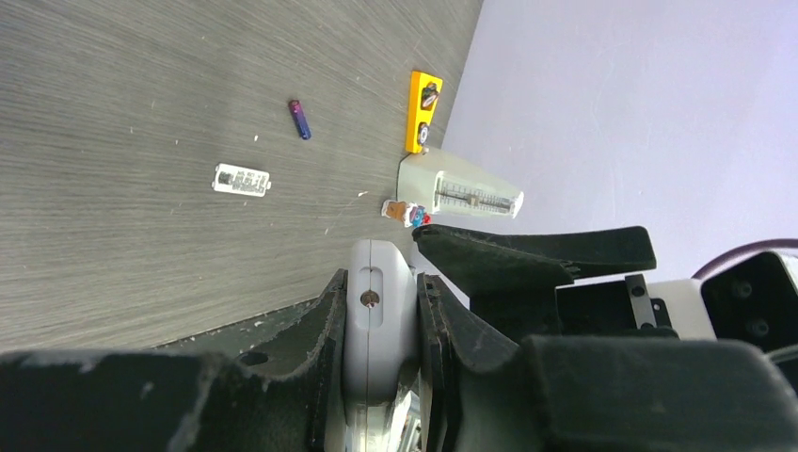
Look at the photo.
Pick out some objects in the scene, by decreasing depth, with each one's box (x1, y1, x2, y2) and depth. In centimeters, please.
- yellow plastic block: [406, 72, 443, 153], 64.9 cm
- purple battery: [289, 100, 311, 140], 39.9 cm

